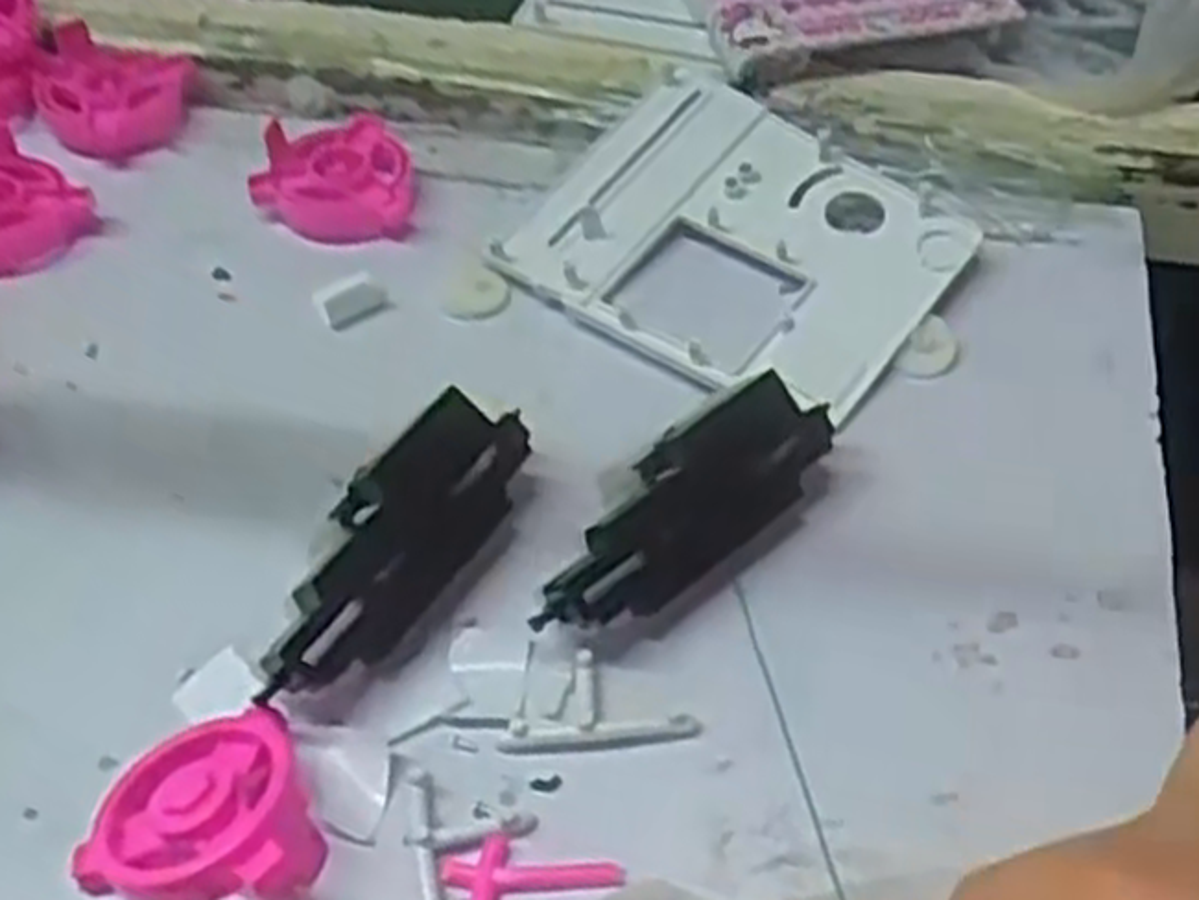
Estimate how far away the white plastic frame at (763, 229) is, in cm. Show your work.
Edges: (580, 161), (903, 344)
Physical size ≈ 12.8 cm
Size in the image = √((903 − 580)² + (344 − 161)²) = 371 px
Focal length ≈ 1430 px
Depth = focal length × physical size ÷ size in the image = 1430 × 12.8 ÷ 371 = 49.3 cm
